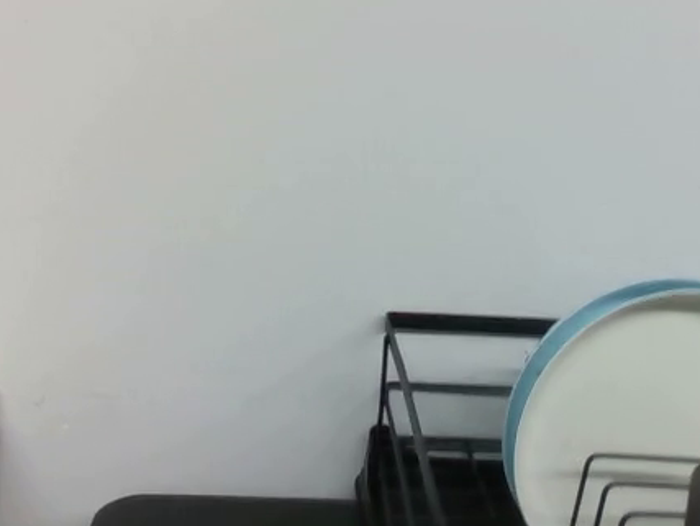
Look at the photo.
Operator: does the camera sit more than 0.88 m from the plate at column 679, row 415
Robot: no
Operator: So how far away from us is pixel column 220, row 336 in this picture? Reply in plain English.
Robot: Along the camera's viewing axis, pixel column 220, row 336 is 0.733 m out.
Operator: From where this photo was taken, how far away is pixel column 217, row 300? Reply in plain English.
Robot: The camera is separated from pixel column 217, row 300 by 0.722 m.
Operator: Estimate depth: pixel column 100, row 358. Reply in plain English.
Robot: Pixel column 100, row 358 lies at roughly 0.733 m from the camera.
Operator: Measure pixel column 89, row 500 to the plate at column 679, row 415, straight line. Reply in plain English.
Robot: Straight-line distance, pixel column 89, row 500 to the plate at column 679, row 415: 0.445 m.
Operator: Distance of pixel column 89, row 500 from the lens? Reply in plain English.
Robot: Relative to the camera, pixel column 89, row 500 sits at a depth of 0.772 m.
